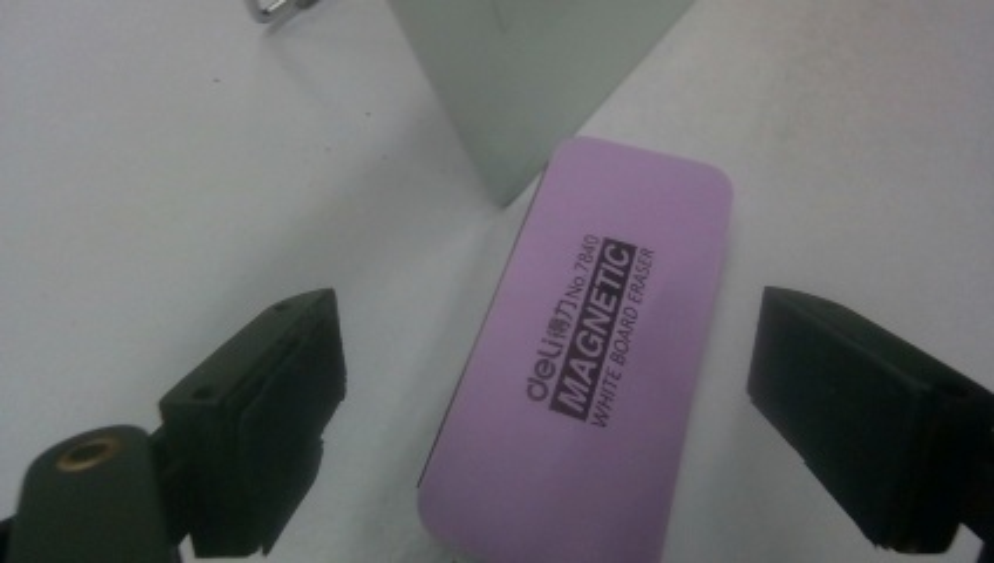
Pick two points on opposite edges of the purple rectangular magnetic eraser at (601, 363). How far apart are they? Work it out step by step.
Physical size ≈ 5.0 cm
Edge pixels: (479, 337), (692, 383)
Size in pixels = √((692 − 479)² + (383 − 337)²) = 218 px
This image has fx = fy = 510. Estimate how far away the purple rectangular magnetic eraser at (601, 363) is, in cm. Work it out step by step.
Distance from the camera = focal length × physical size ÷ size in pixels = 510 × 5.0 ÷ 218 = 11.7 cm
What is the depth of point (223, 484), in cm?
6.3
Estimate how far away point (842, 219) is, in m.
0.16
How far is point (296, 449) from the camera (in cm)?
7.7
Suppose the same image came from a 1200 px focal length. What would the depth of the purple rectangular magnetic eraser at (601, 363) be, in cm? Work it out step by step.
Distance from the camera = focal length × physical size ÷ size in pixels = 1200 × 5.0 ÷ 218 = 27.5 cm
